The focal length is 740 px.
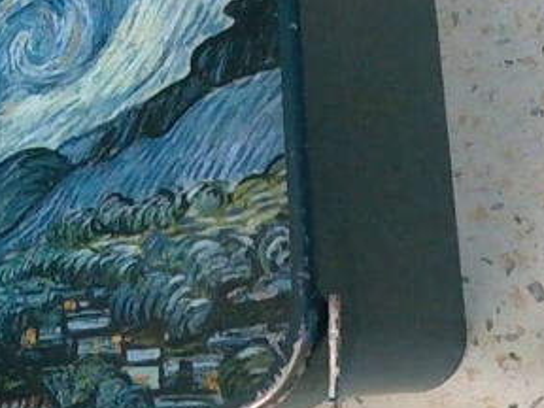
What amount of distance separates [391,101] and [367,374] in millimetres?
51

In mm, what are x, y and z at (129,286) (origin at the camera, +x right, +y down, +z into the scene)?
(-21, 12, 114)

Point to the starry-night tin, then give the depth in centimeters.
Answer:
(21, 76), 13.7 centimeters

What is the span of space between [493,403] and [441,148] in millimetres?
57

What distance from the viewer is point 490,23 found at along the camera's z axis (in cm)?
17.1

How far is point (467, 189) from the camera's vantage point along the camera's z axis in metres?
0.17

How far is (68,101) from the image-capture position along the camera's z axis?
0.13 m

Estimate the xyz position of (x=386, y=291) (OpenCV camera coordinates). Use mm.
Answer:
(19, 15, 123)

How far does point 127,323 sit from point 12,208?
0.04m

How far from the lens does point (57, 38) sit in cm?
13.3

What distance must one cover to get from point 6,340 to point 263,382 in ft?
0.17

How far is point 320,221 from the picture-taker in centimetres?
10.2

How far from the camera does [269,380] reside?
0.10m

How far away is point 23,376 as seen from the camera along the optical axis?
123 millimetres

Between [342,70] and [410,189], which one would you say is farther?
[410,189]

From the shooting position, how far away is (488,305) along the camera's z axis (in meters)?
0.16

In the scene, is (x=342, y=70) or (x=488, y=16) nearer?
(x=342, y=70)

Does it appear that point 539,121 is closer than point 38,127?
No

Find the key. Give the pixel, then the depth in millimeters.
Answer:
(333, 388), 100 millimeters
